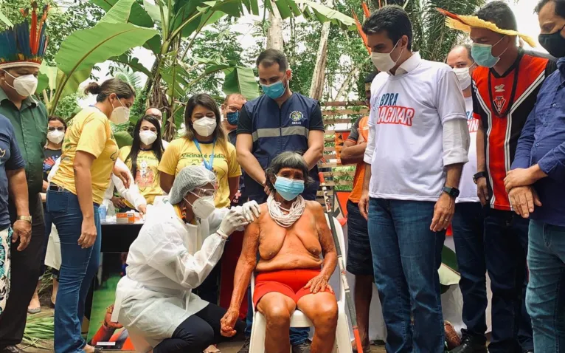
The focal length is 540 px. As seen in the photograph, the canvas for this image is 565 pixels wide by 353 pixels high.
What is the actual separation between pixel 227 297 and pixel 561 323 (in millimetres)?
2846

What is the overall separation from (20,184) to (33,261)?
1.97 feet

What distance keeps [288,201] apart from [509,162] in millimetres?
1346

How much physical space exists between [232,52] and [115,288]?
10314mm

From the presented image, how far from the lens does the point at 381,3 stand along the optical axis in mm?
8000

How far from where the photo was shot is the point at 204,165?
427 cm

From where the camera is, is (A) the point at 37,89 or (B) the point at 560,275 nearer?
(B) the point at 560,275

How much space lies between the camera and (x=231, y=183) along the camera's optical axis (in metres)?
4.53

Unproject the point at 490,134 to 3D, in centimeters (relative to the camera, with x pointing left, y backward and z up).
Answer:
(-123, -320, 25)

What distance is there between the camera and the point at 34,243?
149 inches

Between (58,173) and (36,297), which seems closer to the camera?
(58,173)

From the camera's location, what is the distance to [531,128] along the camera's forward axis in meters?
2.63

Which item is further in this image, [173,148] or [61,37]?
[61,37]

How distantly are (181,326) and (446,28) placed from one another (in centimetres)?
1052

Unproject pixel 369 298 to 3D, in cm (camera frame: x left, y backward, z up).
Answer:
(-69, -424, -96)

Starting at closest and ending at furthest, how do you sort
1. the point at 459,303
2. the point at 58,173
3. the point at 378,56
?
the point at 378,56 < the point at 58,173 < the point at 459,303

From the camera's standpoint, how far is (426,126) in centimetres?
294

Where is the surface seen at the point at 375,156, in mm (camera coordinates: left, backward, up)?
(-535, -3100, 112)

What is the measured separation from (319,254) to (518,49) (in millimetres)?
1699

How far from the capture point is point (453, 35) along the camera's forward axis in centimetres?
1203

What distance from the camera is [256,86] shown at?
302 inches

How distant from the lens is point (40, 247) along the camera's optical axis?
3838 mm

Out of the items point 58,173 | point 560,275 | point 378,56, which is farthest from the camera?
point 58,173
